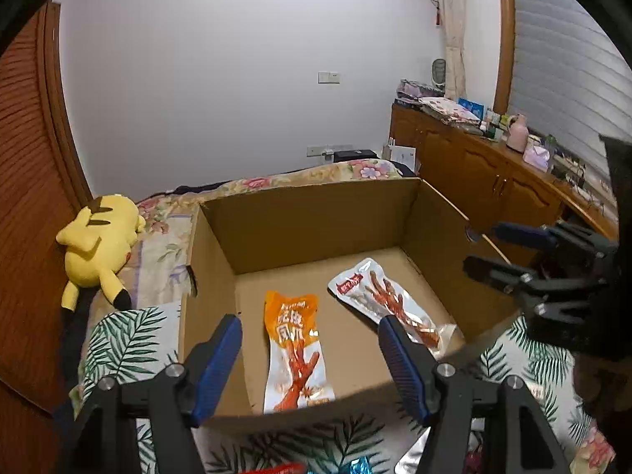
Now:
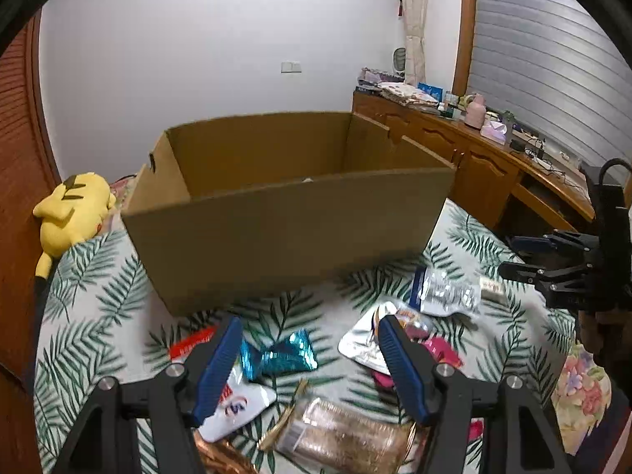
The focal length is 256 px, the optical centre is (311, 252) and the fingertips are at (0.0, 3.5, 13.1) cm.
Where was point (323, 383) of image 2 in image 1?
out of view
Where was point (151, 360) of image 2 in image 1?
out of view
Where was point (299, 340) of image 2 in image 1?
[360, 466]
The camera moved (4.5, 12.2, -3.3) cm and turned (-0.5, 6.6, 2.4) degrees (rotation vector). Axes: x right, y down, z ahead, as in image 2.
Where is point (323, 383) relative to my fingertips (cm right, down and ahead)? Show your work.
Same point in image 1: out of view, so can't triangulate
Depth ~ 18.8 cm
Right of the camera ~ 1.0 cm
Down from the camera ~ 10.6 cm
From the fingertips = (right, down, depth) - fingertips = (1.0, 10.6, 18.8) - (0.0, 3.5, 13.1) = (1.0, 7.1, 5.7) cm
Would closing now pinch that exact spot? no
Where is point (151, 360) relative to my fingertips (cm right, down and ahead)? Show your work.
Same point in image 1: out of view, so can't triangulate
Depth ~ 18.2 cm
Right of the camera ~ -14.4 cm
Down from the camera ~ 9.8 cm
From the fingertips = (right, down, depth) - fingertips = (-14.4, 9.8, 18.2) - (0.0, 3.5, 13.1) = (-14.4, 6.3, 5.1) cm
Would closing now pinch that exact spot? no
